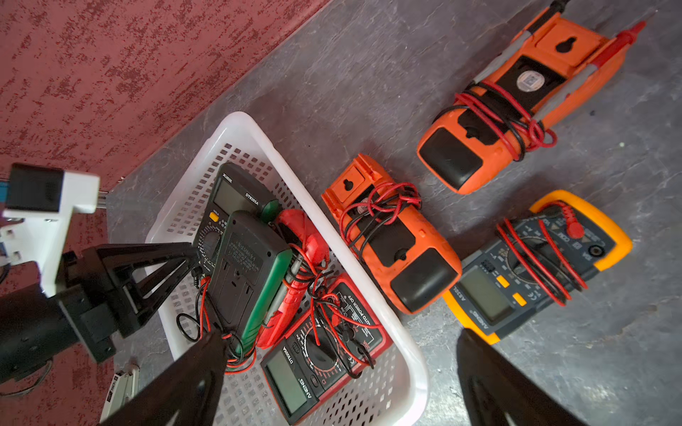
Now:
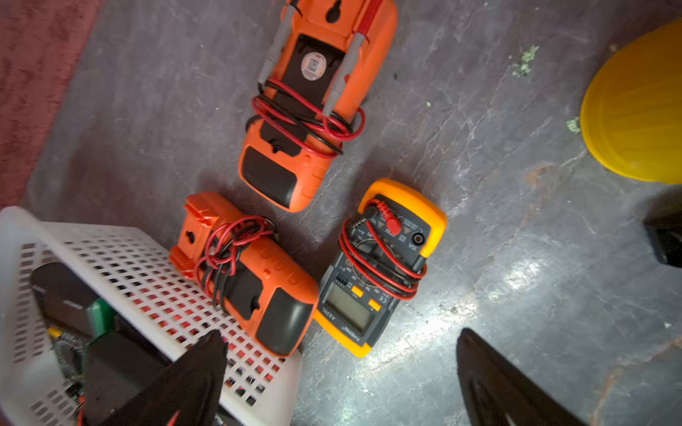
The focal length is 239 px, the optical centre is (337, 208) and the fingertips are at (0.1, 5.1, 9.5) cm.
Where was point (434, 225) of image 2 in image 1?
[620, 242]
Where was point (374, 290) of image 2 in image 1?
[524, 284]
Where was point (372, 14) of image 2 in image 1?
[610, 54]
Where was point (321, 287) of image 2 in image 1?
[463, 266]
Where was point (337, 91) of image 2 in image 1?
[555, 103]
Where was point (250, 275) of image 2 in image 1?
[403, 230]
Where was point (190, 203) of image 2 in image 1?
[361, 157]
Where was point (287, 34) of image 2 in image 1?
[515, 52]
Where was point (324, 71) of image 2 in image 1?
[540, 87]
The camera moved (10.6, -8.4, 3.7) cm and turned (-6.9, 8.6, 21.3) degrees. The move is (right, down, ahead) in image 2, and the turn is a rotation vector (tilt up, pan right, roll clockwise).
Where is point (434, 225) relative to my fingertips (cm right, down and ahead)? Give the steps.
Match in image 1: (620, 242)
Lens distortion: small
Without the rotation = (620, 242) rotated by (6.9, -8.6, -21.3) degrees = (539, 126)
Disparity in x = 539 - 434 = 105 px
Pixels from centre = 539 - 337 = 202 px
Depth = (focal length * move right - pixels from centre * move ahead) / disparity = (239 * 10.6 - 202 * 3.7) / 105 = (2533.4 - 747.4) / 105 = 1786 / 105 = 17.0 cm
Right of the camera = (x - centre x) * depth / focal length = (434 - 337) * 17.0 / 239 = 6.9 cm
Down from the camera = (y - centre y) * depth / focal length = (225 - 208) * 17.0 / 239 = 1.2 cm
Offset = (right, down, depth) - fingertips = (6.9, 1.2, 17.0) - (0.1, 5.1, 9.5) = (6.8, -3.9, 7.5) cm
Would the fingertips close on that exact spot? no
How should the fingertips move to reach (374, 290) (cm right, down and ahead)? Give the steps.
Match in image 1: (524, 284)
Lens distortion: small
Without the rotation = (524, 284) rotated by (6.9, -8.6, -21.3) degrees = (478, 190)
Disparity in x = 478 - 374 = 104 px
Pixels from centre = 478 - 337 = 141 px
Depth = (focal length * move right - pixels from centre * move ahead) / disparity = (239 * 10.6 - 141 * 3.7) / 104 = (2533.4 - 521.7) / 104 = 2011.7 / 104 = 19.3 cm
Right of the camera: about 3.0 cm
Down from the camera: about 6.2 cm
Offset = (right, down, depth) - fingertips = (3.0, 6.2, 19.3) - (0.1, 5.1, 9.5) = (2.9, 1.1, 9.8) cm
Would the fingertips close on that exact spot? no
